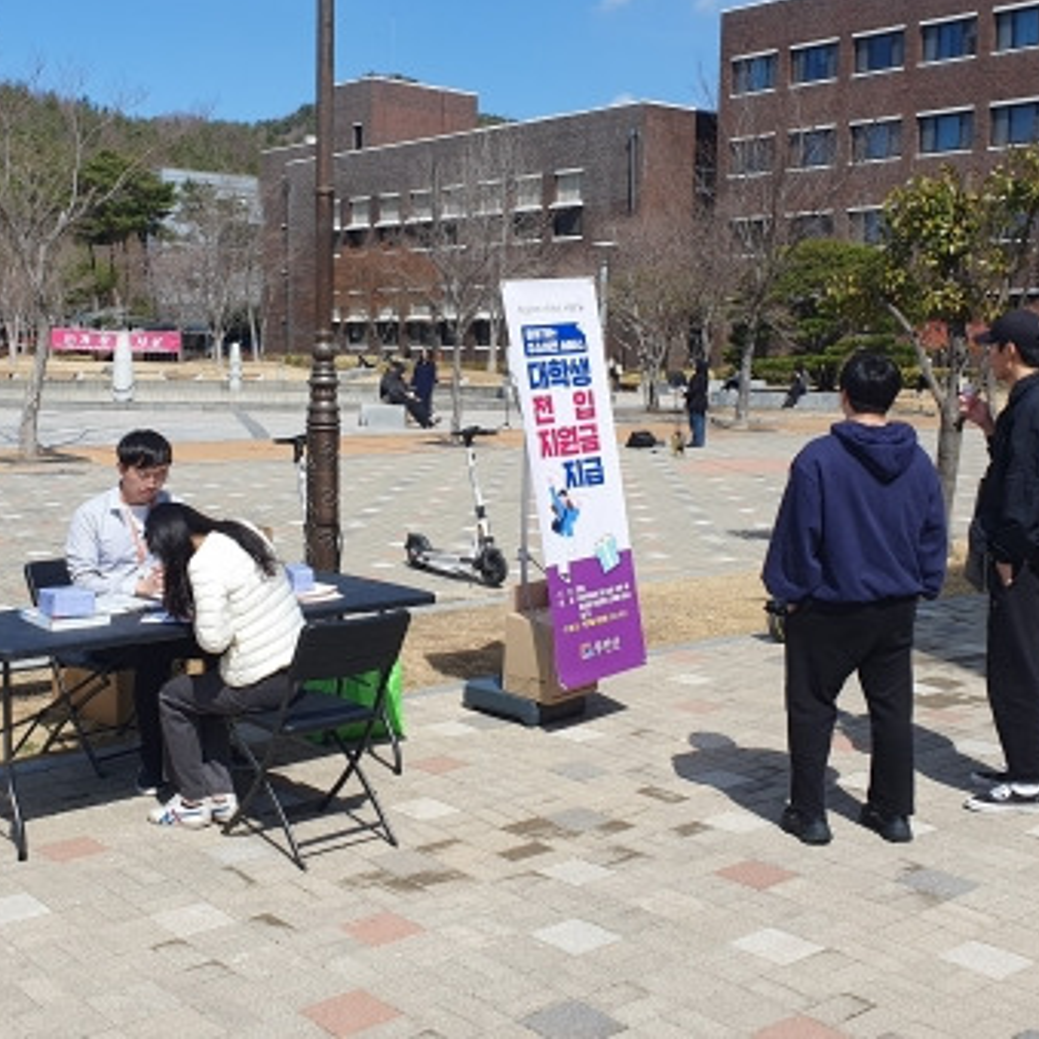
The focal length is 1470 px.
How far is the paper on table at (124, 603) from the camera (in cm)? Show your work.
Endpoints: (95, 604), (159, 604)
True size ≈ 24.3 cm
Size in the image = 159 - 95 = 64 px
Distance from the camera = focal length * true size / size in the image = 1470 * 24.3 / 64 = 558.1 cm
